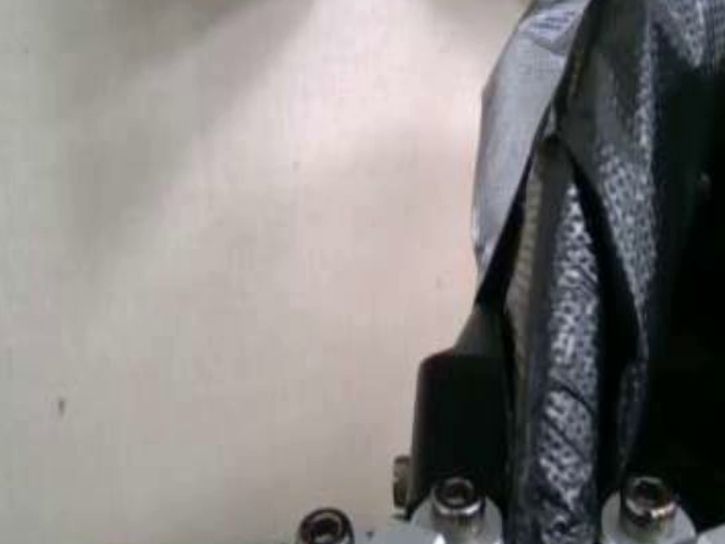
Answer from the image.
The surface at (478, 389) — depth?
Roughly 11.7 centimeters from the viewpoint.
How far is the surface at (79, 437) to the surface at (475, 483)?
That's roughly 35.0 centimeters.
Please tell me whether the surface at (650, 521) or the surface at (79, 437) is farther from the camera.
The surface at (79, 437), by depth.
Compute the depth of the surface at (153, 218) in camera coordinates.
34.9 centimeters or so.
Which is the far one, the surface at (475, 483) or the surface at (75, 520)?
The more distant is the surface at (75, 520).
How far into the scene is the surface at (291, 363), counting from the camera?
The surface at (291, 363) sits about 41.0 centimeters away.
